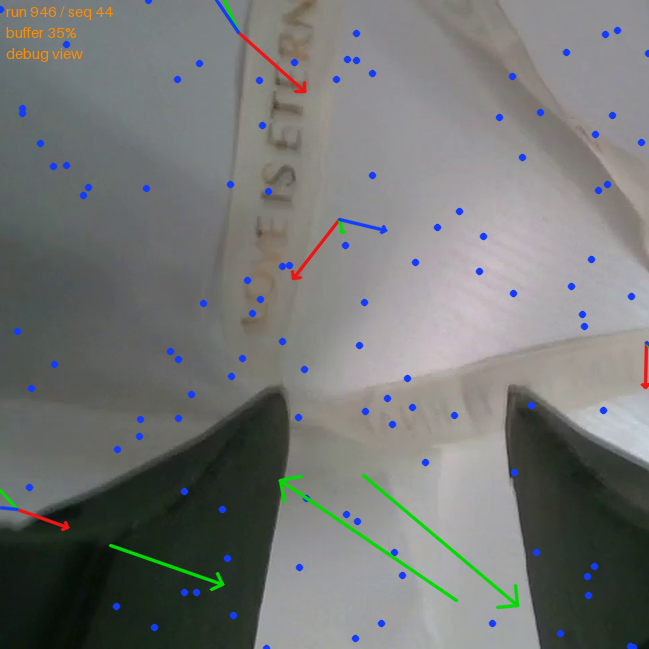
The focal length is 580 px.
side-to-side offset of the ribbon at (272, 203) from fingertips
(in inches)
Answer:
1.4 in to the left
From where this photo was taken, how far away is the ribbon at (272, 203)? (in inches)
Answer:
6.8 in
